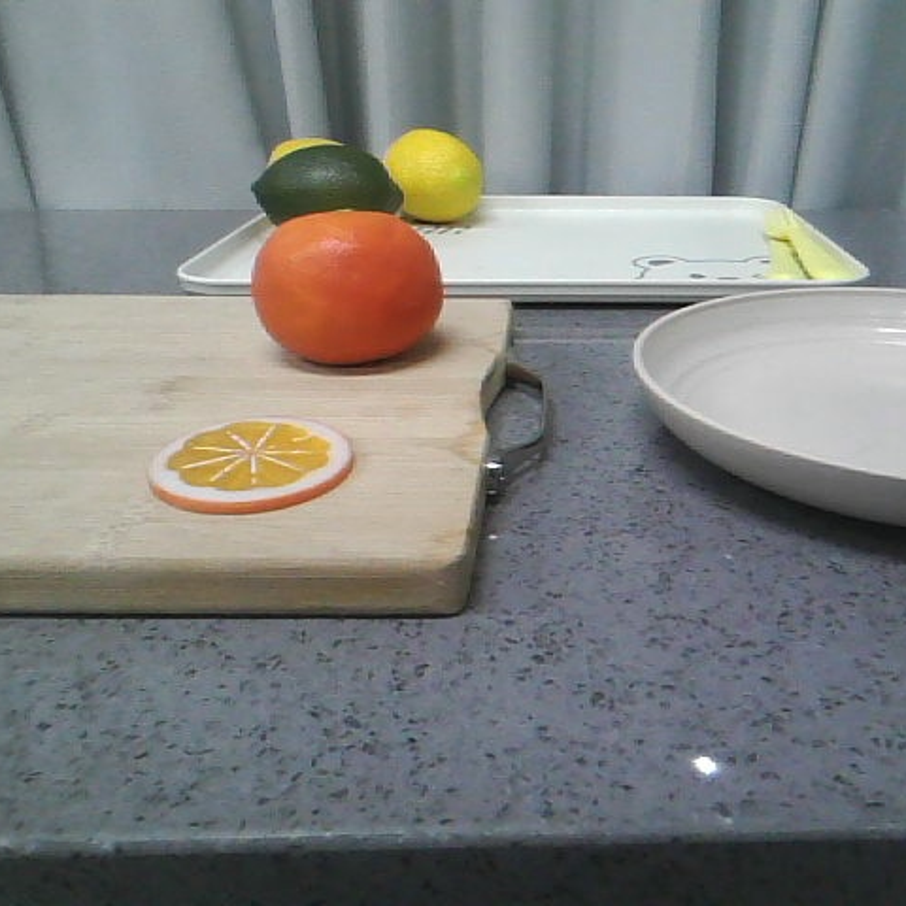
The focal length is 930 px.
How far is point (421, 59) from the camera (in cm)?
75.2
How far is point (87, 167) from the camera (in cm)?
75.4
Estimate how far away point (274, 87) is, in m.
0.788
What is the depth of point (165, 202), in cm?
75.1
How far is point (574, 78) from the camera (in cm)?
79.8
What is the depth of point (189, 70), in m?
0.705
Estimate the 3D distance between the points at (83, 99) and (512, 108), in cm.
34.2
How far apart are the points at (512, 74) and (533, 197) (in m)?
0.092
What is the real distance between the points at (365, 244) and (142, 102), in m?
0.493
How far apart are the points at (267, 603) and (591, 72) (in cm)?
65.3
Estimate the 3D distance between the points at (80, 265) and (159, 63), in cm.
18.8
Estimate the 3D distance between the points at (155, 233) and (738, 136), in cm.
48.8
